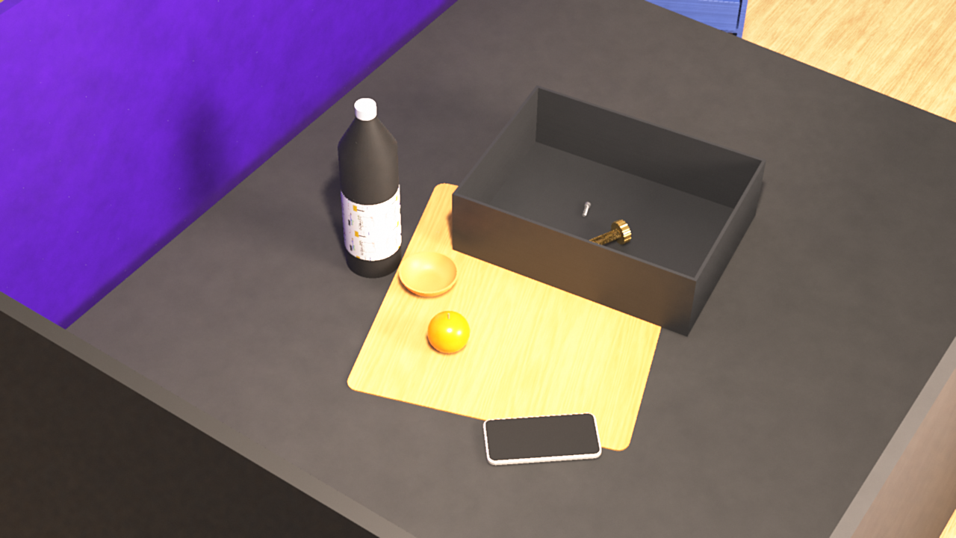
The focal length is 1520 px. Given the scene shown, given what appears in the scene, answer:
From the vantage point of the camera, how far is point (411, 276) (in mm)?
2358

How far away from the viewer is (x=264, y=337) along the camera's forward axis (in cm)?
227.8

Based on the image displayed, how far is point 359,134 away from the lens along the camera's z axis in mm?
2188

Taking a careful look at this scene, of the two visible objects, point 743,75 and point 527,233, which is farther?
point 743,75

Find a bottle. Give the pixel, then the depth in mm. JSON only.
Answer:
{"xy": [370, 194], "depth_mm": 2241}

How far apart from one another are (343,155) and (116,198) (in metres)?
0.368

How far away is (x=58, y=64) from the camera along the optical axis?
6.790ft

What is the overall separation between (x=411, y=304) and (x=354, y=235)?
0.447ft

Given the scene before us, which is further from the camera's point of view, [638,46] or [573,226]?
[638,46]

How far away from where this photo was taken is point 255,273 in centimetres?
237.2

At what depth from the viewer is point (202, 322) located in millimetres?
2298

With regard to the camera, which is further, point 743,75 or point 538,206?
point 743,75

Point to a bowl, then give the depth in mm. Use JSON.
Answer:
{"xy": [429, 273], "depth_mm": 2367}

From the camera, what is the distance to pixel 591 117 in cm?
249.4

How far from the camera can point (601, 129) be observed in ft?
8.207

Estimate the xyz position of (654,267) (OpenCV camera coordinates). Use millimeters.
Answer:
(258, -3, 2220)

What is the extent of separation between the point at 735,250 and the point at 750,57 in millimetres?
515

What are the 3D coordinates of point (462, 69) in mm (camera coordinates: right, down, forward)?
(-28, -360, 2738)

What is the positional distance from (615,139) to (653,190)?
10.5 centimetres
